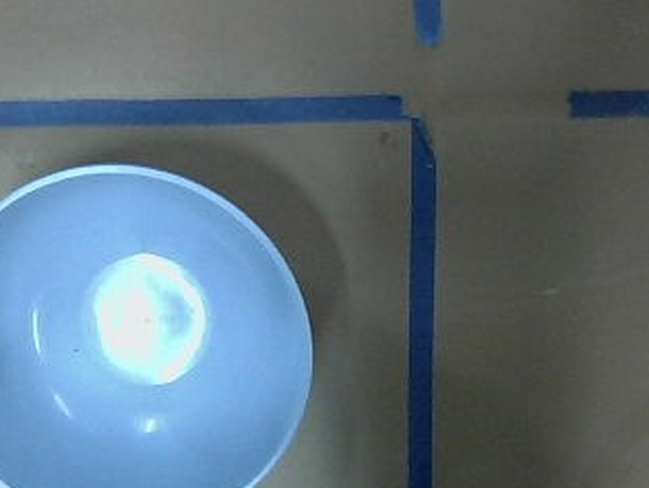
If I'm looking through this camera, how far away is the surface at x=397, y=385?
396 mm

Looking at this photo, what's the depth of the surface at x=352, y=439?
400 mm

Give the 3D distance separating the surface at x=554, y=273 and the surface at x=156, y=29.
184 mm

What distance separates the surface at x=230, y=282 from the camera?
376 mm

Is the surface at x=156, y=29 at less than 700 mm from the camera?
yes

